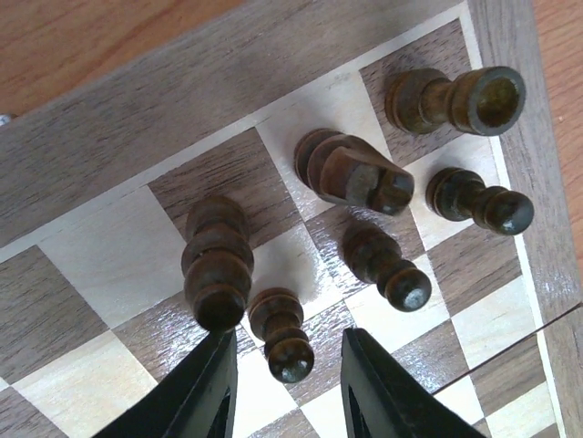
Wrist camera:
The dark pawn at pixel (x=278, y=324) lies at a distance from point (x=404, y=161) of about 2 inches.
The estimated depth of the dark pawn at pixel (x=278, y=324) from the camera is 4 inches.
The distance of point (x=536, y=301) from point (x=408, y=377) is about 4 inches.
